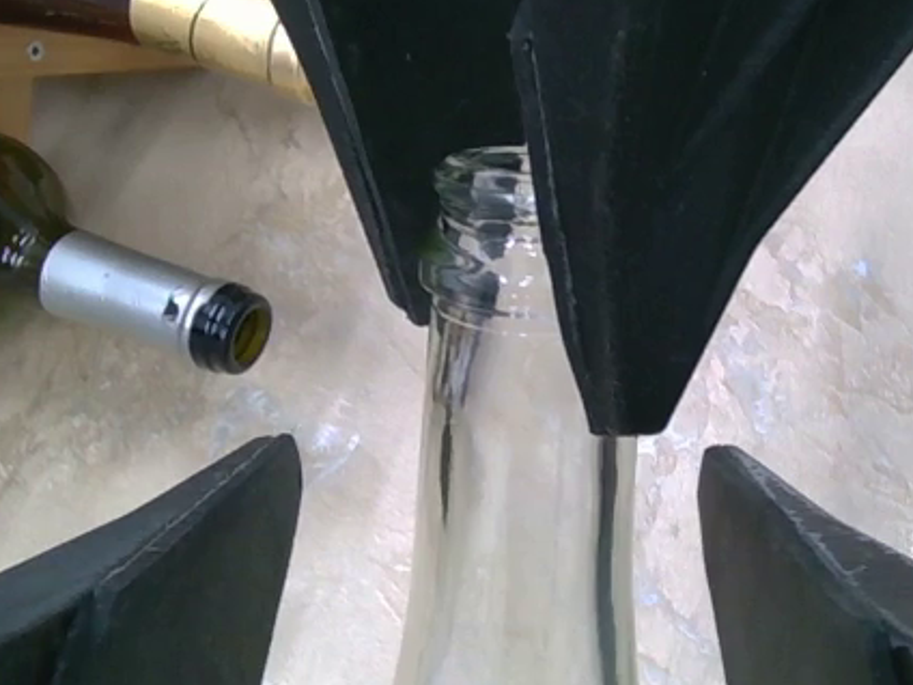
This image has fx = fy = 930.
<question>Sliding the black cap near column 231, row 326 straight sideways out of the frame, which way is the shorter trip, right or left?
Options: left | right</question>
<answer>left</answer>
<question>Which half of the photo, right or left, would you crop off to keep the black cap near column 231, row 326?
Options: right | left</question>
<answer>right</answer>
